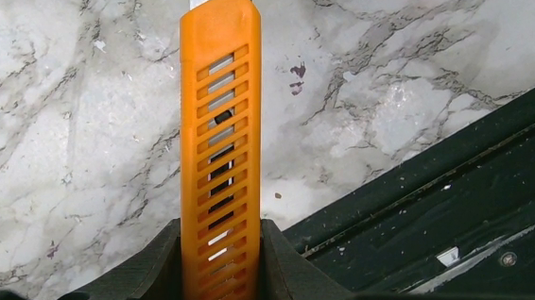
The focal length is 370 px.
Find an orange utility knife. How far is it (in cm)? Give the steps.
Location: (221, 25)
Endpoints: (181, 148), (260, 148)
Apparent size = 260 − 181 = 79 px
Actual size ≈ 2.2 cm
Depth = focal length × actual size ÷ apparent size = 370 × 2.2 ÷ 79 = 10.3 cm
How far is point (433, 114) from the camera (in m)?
0.255
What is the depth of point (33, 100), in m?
0.251
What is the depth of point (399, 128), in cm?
25.7
